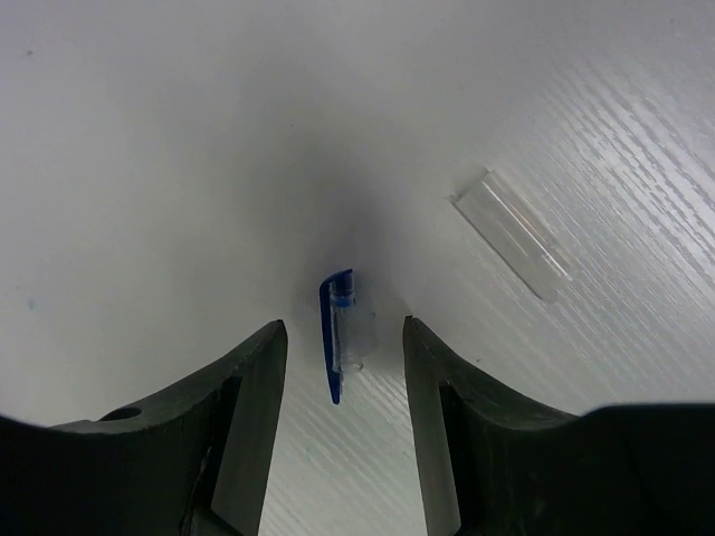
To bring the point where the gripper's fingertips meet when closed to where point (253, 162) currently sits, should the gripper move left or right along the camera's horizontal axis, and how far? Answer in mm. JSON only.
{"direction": "left", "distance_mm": 31}

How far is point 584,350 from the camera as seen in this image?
0.14 meters

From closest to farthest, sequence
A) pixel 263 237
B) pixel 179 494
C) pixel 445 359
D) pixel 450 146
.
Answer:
pixel 179 494 < pixel 445 359 < pixel 450 146 < pixel 263 237

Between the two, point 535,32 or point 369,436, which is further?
point 369,436

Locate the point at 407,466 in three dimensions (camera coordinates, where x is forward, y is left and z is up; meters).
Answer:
(0.165, -0.018, -0.073)

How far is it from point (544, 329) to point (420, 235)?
0.165 ft

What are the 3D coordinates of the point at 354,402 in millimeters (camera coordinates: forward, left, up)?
(164, 2, -49)

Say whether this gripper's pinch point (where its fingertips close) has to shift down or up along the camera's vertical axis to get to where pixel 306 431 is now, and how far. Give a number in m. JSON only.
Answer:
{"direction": "down", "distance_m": 0.043}

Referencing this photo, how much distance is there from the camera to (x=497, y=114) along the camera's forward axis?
0.13 metres

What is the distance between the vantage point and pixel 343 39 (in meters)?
0.14

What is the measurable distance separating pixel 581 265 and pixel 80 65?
18.4cm

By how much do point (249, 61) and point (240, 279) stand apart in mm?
74

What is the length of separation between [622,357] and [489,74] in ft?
0.32

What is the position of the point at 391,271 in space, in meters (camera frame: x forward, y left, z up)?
(0.149, -0.011, 0.000)

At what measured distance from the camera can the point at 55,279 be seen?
18.2 cm

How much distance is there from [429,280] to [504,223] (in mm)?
30

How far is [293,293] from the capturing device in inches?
6.25

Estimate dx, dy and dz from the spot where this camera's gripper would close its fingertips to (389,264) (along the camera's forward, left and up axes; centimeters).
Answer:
(-0.1, -1.5, 2.2)

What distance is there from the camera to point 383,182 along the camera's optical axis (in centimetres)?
14.2

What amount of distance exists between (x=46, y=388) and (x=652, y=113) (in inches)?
10.07

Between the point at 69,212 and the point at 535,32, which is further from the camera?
the point at 69,212

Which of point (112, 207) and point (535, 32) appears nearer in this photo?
point (535, 32)

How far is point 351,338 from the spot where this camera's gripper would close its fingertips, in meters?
0.01

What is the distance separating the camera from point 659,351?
13.5cm

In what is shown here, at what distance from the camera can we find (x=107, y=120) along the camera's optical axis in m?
0.16

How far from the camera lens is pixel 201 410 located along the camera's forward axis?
7.5 cm

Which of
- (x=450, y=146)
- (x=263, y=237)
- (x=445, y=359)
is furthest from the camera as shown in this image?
(x=263, y=237)
